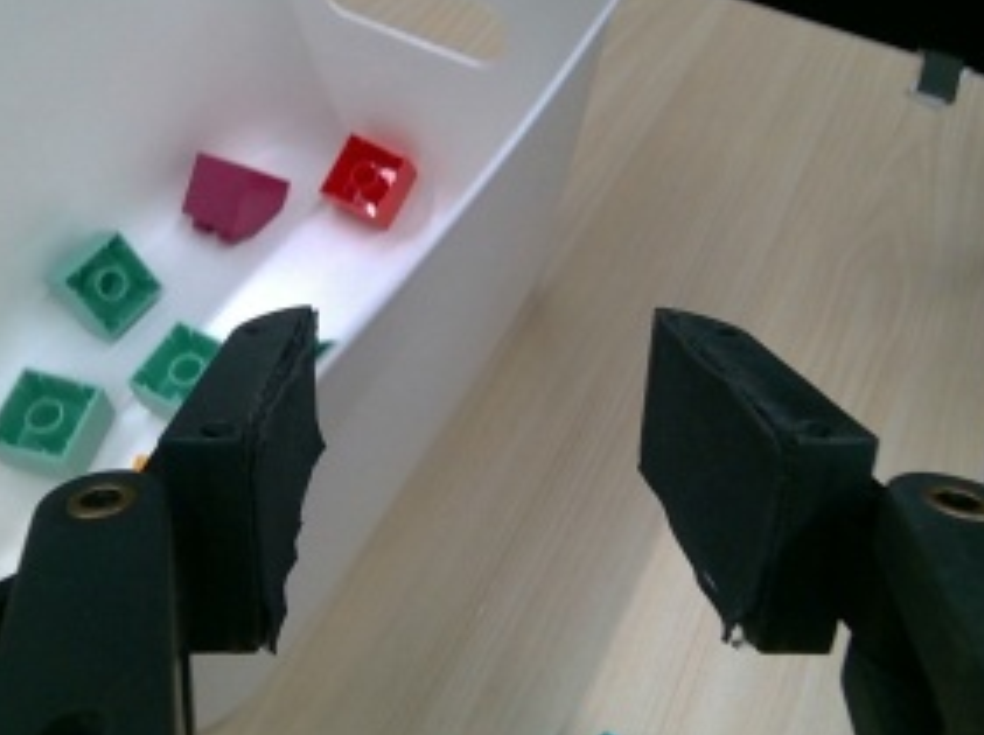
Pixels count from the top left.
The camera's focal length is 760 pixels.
Q1. I'd like to know the width of the bright red block at (369, 180). No need to be exact.
A1. 4 centimetres

Q2. Tell me the distance from the viewpoint to the dark red sloped block at (232, 194). No need to be exact.
A2. 33 centimetres

